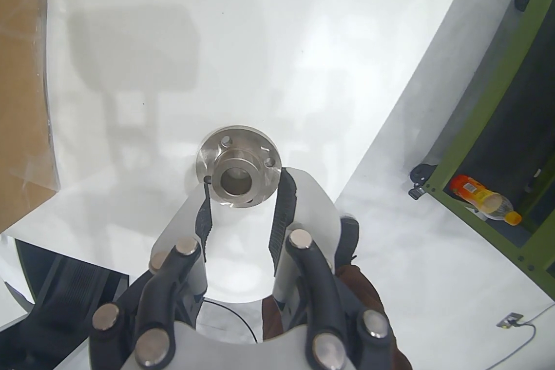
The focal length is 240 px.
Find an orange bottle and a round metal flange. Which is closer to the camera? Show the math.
Orange bottle: pixel (491, 204), depth ≈ 55.2 cm
Round metal flange: pixel (240, 159), depth ≈ 13.2 cm
Depths: 13.2 < 55.2
Closer to the camera: round metal flange
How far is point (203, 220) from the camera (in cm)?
10.9
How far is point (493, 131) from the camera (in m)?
0.561
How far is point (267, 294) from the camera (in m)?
0.216
